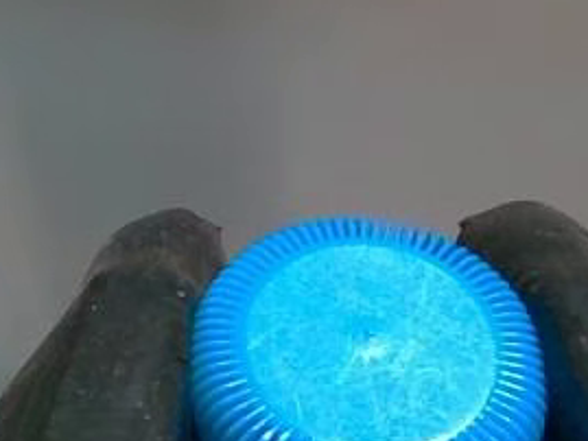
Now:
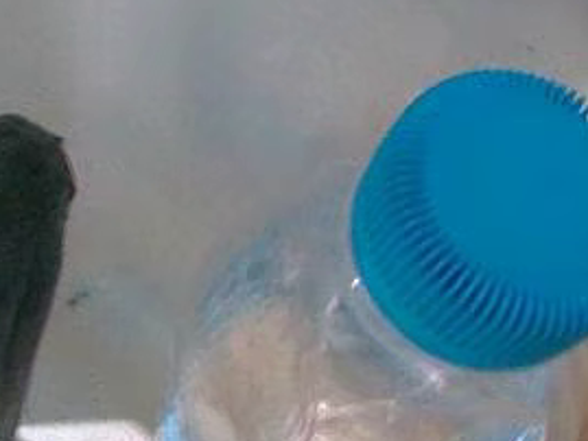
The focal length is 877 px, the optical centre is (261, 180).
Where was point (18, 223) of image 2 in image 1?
on the gripper
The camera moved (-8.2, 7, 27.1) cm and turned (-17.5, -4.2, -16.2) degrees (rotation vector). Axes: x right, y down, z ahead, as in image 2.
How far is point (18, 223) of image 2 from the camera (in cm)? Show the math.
Match in image 1: it moves with the camera, so can't triangulate
Estimated depth: about 8.0 cm
